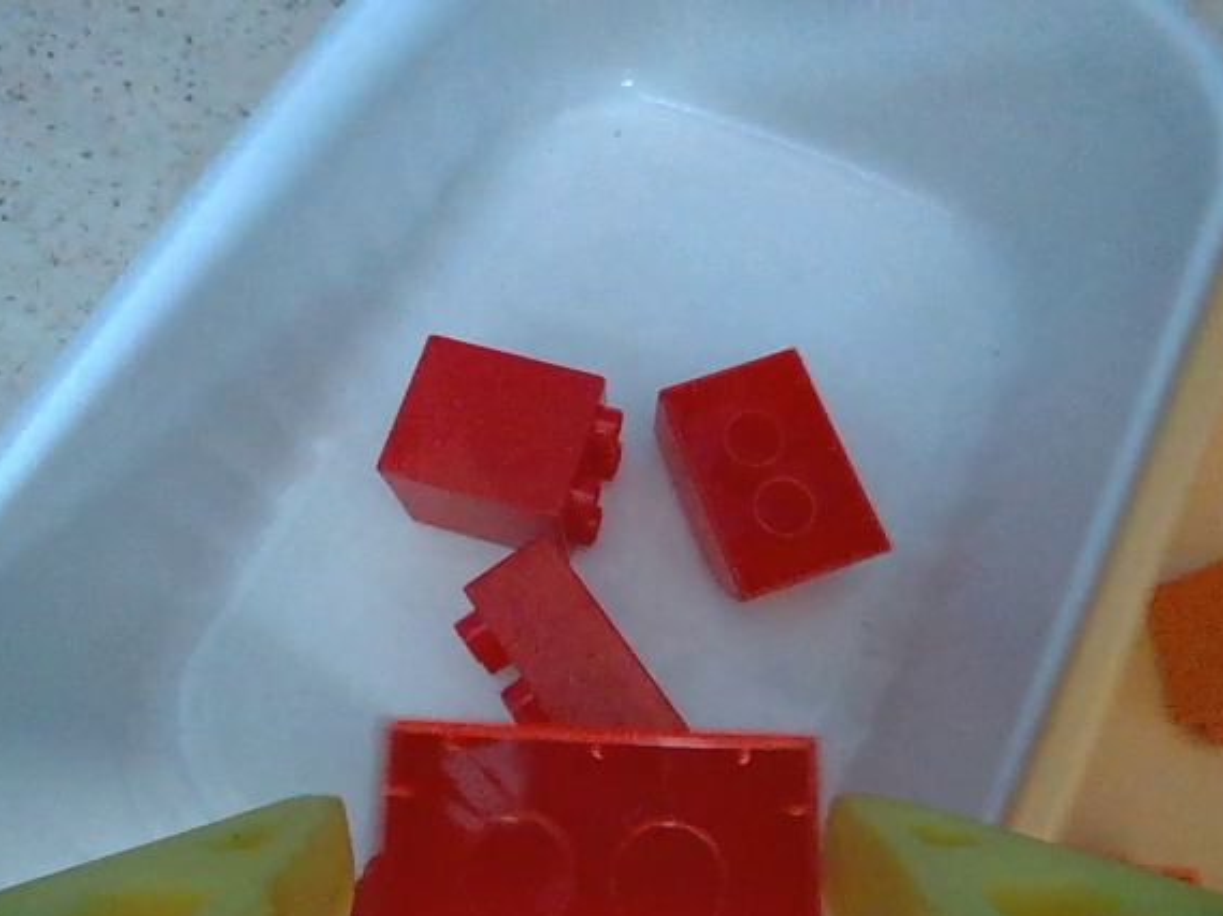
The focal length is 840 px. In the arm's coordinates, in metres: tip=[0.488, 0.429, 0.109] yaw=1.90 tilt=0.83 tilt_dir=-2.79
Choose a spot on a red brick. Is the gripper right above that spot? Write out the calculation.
Red brick: at (602, 850)
Going straight down, the gripper lands at: (585, 837)
Error right in the picture ≈ 0.003 m
Error up in the picture ≈ -0.002 m
Picture right, in the arm's axes = (cos(yaw), sin(yaw)) = (cos(1.90), sin(1.90)) = (-0.323, 0.946)
Picture up, in the arm's axes = (-sin(yaw), cos(yaw)) = (-0.946, -0.323)
Move = error right × picture right + error up × picture up = 0.003 × (-0.323, 0.946) + (-0.002) × (-0.946, -0.323) = (0.001, 0.003) m
Target = tip + move = (0.488, 0.429) + (0.001, 0.003) = (0.489, 0.432) m
Distance to move = √(0.001² + 0.003²) = 0.003 m
Lined up (within 0.02 m)? 0.003 < 0.02, so yes
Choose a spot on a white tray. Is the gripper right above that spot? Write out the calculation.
White tray: at (87, 411)
Going straight down, the gripper lands at: (585, 837)
Error right in the picture ≈ -0.087 m
Error up in the picture ≈ 0.071 m
Picture right, in the arm's axes = (cos(yaw), sin(yaw)) = (cos(1.90), sin(1.90)) = (-0.323, 0.946)
Picture up, in the arm's axes = (-sin(yaw), cos(yaw)) = (-0.946, -0.323)
Move = error right × picture right + error up × picture up = -0.087 × (-0.323, 0.946) + 0.071 × (-0.946, -0.323) = (-0.039, -0.105) m
Target = tip + move = (0.488, 0.429) + (-0.039, -0.105) = (0.449, 0.324) m
Distance to move = √((-0.039)² + (-0.105)²) = 0.112 m
Lined up (within 0.02 m)? 0.112 ≥ 0.02, so no
